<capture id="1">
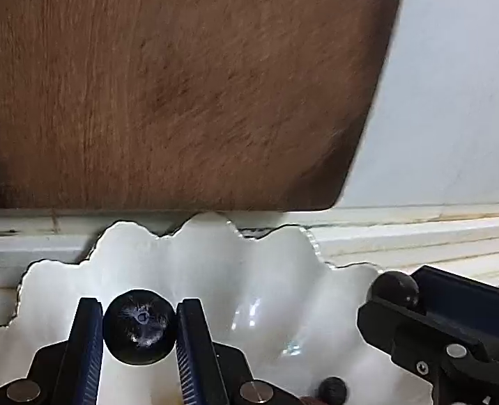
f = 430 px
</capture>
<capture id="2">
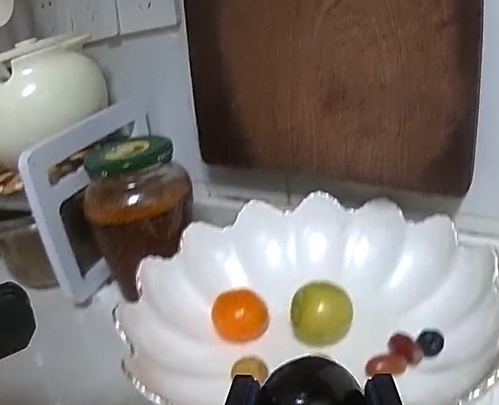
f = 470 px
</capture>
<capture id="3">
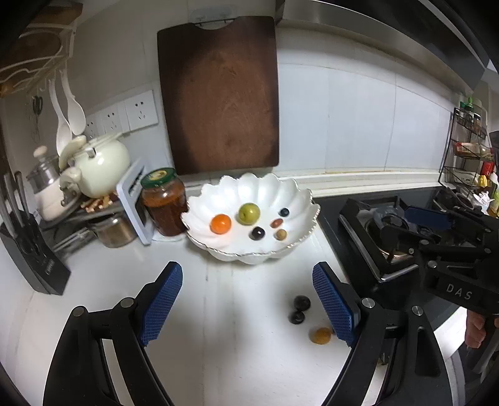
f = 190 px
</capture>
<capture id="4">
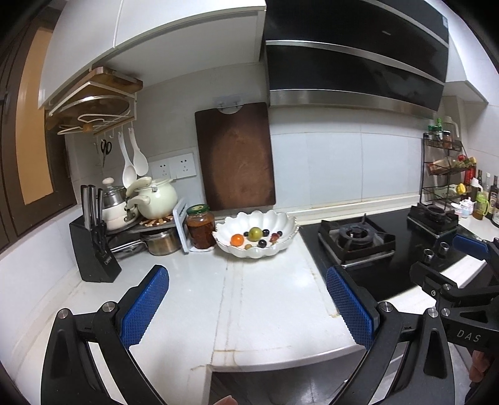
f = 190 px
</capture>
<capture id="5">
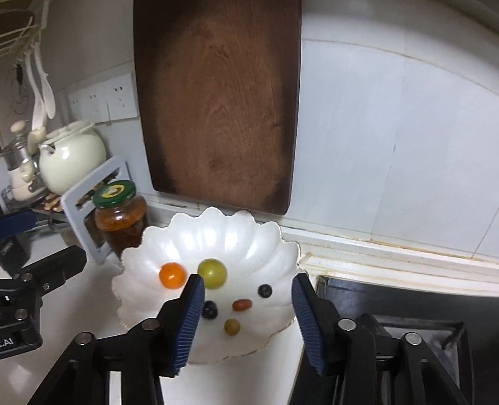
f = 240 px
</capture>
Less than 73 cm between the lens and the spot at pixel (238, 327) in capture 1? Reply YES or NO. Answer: YES
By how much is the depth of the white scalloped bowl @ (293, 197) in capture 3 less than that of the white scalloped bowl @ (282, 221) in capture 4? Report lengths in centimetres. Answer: 25 cm
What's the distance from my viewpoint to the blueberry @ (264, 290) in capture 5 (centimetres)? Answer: 34 cm
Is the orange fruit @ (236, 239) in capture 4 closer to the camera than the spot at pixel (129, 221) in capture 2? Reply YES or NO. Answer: NO
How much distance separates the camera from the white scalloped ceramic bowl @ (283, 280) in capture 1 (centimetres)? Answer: 30 cm
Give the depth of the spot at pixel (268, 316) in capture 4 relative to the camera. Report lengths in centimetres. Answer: 36 cm
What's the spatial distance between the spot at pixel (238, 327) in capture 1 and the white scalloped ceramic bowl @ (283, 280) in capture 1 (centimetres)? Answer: 5 cm
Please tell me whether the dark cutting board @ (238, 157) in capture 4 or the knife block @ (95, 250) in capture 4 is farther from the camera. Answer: the dark cutting board
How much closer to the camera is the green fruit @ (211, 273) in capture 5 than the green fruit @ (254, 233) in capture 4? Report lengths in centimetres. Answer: 31 cm
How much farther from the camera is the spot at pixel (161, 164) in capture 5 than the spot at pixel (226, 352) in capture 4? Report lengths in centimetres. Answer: 12 cm
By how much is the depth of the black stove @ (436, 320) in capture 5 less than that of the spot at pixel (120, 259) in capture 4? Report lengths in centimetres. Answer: 38 cm
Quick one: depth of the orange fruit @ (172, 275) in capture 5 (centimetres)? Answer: 34 cm
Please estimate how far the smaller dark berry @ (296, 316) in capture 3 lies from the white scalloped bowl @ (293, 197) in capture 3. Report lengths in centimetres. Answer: 29 cm
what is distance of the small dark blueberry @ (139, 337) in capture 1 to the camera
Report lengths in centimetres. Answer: 11 cm
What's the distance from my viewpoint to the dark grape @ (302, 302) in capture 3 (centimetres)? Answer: 26 cm
